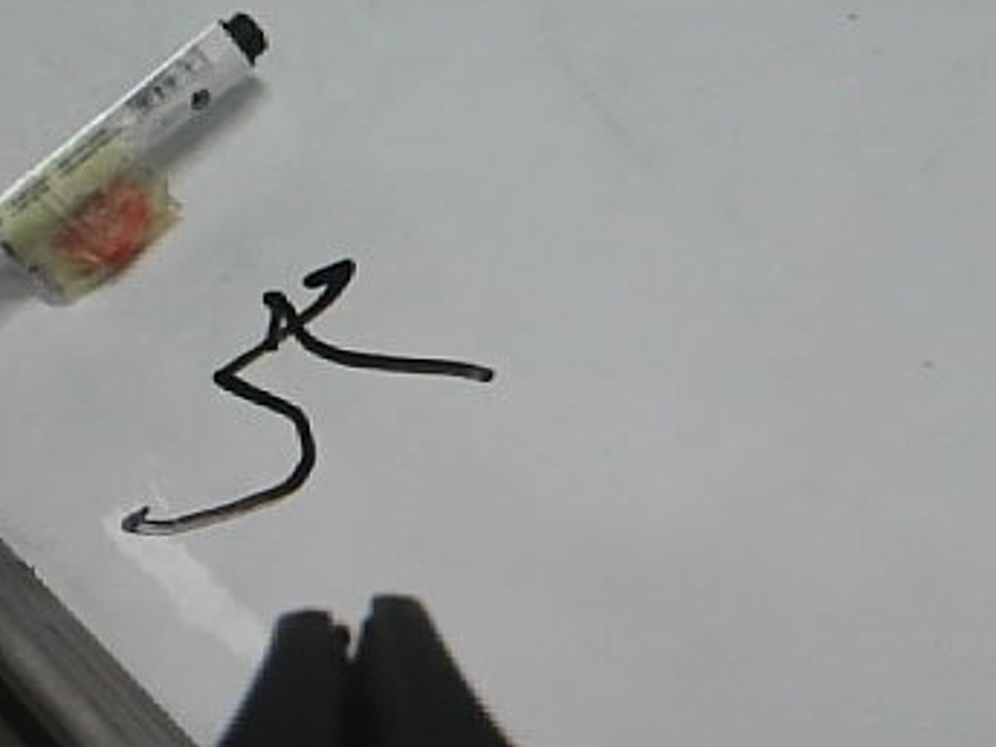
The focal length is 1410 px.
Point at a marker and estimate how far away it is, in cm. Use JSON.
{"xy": [82, 212], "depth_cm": 39.6}
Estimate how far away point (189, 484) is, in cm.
36.1
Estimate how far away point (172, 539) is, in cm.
35.6
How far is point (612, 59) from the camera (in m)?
0.367
